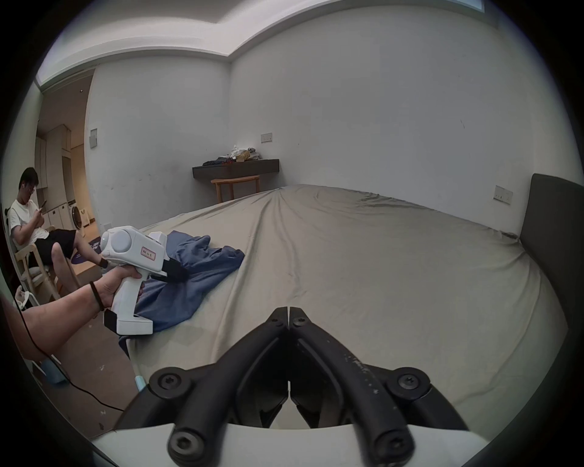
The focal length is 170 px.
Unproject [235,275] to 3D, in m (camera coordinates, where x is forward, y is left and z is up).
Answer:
(0.404, 0.140, -0.103)

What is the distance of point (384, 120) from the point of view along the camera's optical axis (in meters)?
0.957

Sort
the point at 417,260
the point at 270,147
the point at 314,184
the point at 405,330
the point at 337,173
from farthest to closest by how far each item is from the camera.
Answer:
1. the point at 270,147
2. the point at 314,184
3. the point at 337,173
4. the point at 417,260
5. the point at 405,330

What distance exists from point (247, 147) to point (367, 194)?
1.536 meters

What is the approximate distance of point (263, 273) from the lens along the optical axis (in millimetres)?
414

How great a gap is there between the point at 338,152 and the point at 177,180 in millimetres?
1854

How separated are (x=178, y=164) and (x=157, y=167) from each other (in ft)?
0.892

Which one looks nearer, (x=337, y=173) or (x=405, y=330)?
(x=405, y=330)

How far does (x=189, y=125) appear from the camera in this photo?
1627mm

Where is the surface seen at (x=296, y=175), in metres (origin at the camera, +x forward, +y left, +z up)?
(1.629, -0.042, 0.570)

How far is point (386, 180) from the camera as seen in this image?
111.8 cm

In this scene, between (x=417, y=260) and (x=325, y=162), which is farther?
(x=325, y=162)

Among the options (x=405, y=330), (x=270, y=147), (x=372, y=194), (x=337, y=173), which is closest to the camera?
(x=405, y=330)

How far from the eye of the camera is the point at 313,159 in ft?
4.760

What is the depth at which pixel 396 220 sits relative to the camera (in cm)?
73.5

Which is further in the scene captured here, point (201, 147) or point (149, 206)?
point (201, 147)

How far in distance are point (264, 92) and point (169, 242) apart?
1.850 m

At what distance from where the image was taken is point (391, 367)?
18.3cm

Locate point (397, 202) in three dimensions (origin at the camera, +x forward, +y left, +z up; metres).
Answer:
(1.015, -0.712, 0.214)

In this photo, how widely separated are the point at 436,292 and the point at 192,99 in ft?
8.972

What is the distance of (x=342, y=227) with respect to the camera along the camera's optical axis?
2.191 ft

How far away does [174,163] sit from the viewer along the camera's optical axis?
1660 millimetres

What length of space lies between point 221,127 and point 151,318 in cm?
243.2
